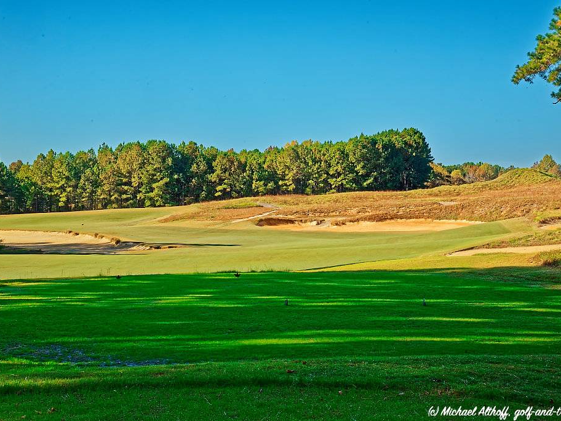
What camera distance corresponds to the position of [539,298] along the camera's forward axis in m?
16.5

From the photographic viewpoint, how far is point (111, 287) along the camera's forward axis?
1904 cm

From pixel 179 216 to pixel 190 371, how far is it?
63.3 meters

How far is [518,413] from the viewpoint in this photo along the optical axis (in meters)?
6.67

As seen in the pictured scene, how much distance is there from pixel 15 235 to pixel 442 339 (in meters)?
57.3

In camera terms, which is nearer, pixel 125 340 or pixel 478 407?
pixel 478 407

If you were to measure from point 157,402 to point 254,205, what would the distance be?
6866 cm

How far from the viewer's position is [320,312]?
556 inches

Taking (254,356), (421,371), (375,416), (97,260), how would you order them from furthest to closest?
(97,260) > (254,356) > (421,371) > (375,416)

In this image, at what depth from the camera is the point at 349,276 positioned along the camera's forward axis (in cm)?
2226

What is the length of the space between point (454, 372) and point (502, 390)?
3.02ft

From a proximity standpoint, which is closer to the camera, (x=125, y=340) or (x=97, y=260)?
(x=125, y=340)

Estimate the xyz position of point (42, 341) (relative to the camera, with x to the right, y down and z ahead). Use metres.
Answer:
(-5.30, 2.92, 11.45)

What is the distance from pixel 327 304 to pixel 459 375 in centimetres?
736

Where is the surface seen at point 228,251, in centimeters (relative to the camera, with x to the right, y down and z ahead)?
(-393, 309, 3874)

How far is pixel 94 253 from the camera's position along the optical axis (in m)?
41.5

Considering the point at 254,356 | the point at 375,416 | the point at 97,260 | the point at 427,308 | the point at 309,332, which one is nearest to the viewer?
the point at 375,416

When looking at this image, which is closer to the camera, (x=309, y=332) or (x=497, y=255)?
(x=309, y=332)

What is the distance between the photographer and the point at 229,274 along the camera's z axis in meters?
23.4

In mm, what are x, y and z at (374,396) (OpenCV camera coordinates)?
(1363, 2676, 7361)

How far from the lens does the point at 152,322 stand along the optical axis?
1293cm

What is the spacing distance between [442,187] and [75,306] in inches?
2621

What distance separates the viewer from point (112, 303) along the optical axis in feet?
51.0
